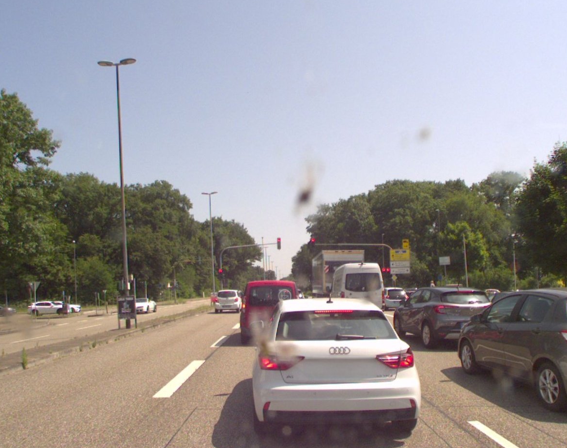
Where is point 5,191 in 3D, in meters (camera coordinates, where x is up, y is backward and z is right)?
(1.37, -21.21, -12.51)

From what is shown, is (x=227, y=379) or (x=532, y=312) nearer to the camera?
(x=532, y=312)

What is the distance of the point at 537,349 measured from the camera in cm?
585

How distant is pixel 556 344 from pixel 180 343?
10033 mm

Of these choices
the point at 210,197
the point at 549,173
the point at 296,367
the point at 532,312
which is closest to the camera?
the point at 296,367

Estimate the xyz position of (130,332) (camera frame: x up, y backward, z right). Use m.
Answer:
(-3.64, -15.51, -5.20)

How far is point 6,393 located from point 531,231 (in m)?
24.4

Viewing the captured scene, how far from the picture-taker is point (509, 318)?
680cm

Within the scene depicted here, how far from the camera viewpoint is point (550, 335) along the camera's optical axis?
5712 mm

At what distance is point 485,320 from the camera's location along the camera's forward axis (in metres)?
7.64

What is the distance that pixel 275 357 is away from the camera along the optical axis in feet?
14.7

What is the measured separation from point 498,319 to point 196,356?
251 inches

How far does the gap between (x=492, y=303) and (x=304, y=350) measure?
4.55m

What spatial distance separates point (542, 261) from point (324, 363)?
25.3 meters

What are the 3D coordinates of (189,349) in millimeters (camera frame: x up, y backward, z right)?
(-3210, -11734, -2440)

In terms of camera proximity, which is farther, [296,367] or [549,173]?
[549,173]

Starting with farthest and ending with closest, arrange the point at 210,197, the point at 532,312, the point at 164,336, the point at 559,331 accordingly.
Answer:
the point at 210,197
the point at 164,336
the point at 532,312
the point at 559,331

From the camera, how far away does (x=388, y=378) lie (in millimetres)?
4424

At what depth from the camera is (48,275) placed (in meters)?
72.1

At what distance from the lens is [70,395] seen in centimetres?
670

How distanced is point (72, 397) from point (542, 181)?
80.5 ft

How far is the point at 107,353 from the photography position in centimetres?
1114

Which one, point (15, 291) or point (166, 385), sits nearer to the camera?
point (166, 385)
